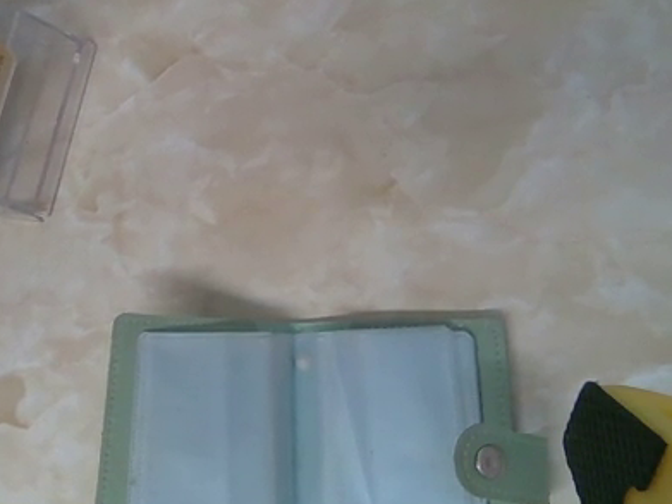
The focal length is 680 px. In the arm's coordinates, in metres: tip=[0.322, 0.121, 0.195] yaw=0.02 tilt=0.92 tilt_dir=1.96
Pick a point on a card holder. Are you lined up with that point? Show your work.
Card holder: at (306, 442)
Spot straight below the gripper: (453, 431)
Error right in the image ≈ -0.056 m
Error up in the image ≈ -0.004 m
Image right, in the arm's axes = (cos(yaw), sin(yaw)) = (cos(0.02), sin(0.02)) = (1.000, 0.020)
Image up, in the arm's axes = (-sin(yaw), cos(yaw)) = (-0.020, 1.000)
Move = error right * image right + error up * image up = -0.056 * (1.000, 0.020) + (-0.004) * (-0.020, 1.000) = (-0.056, -0.005) m
New position = tip + move = (0.322, 0.121) + (-0.056, -0.005) = (0.266, 0.116) m
Distance to move = sqrt((-0.056)^2 + (-0.005)^2) = 0.056 m
Lined up (within 0.02 m)? 0.056 >= 0.02, so no
